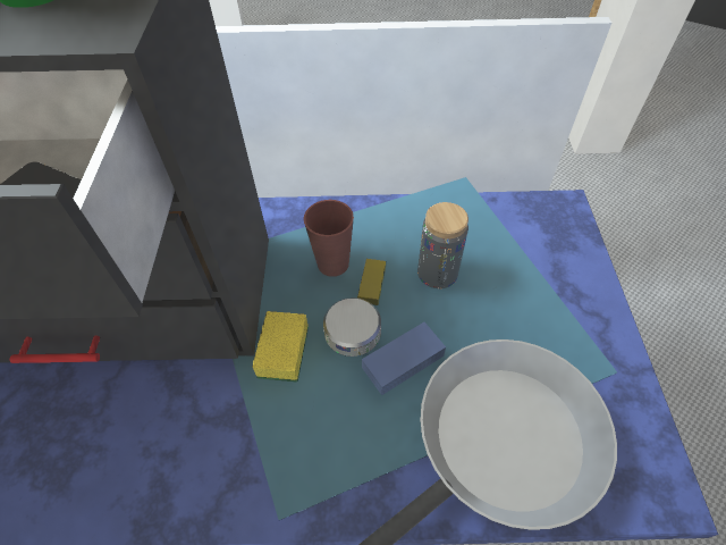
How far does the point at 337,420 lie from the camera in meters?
0.69

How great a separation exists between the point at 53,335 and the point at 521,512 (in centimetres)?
63.4

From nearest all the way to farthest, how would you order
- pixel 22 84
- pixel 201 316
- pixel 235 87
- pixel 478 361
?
pixel 22 84
pixel 201 316
pixel 478 361
pixel 235 87

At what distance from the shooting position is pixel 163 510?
63.0 cm

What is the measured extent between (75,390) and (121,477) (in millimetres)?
156

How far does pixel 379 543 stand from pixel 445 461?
0.14 metres

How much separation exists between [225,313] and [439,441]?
328 mm

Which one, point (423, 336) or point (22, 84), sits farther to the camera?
point (423, 336)

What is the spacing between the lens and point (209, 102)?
1.819ft

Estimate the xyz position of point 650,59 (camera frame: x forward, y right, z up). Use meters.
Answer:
(1.648, 0.926, 0.685)

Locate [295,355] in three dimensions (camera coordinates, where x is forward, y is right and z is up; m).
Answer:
(0.710, -0.094, -0.116)

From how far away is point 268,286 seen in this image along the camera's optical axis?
2.709 ft

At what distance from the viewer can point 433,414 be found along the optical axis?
675mm

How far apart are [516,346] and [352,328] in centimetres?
23.1

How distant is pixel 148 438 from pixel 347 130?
0.66 m

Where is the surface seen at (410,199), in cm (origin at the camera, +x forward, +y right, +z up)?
(93.8, 8.6, 13.4)

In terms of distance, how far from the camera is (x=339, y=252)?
0.78 m

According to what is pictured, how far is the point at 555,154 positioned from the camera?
1.08 meters

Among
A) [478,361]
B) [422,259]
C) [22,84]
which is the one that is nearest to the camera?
[22,84]

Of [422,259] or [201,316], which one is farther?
[422,259]

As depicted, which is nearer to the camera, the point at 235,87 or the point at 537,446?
the point at 537,446

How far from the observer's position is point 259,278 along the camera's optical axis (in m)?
0.80

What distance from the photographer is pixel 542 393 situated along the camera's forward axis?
706 mm
